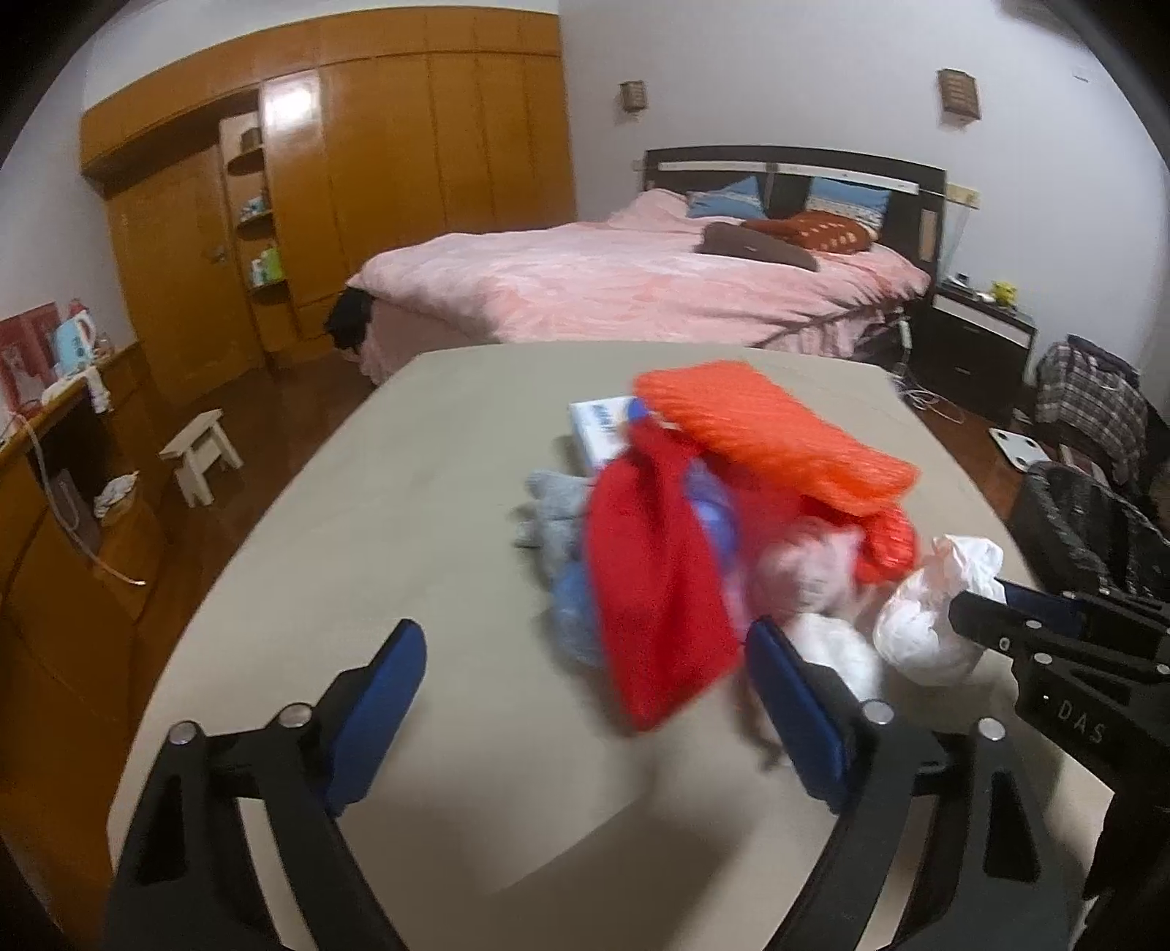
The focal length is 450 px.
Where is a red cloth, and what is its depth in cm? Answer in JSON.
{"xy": [667, 638], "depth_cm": 14.7}
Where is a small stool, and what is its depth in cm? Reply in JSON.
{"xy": [205, 431], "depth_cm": 121.8}
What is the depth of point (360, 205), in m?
2.139
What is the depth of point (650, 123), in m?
2.172
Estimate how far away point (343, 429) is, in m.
0.394
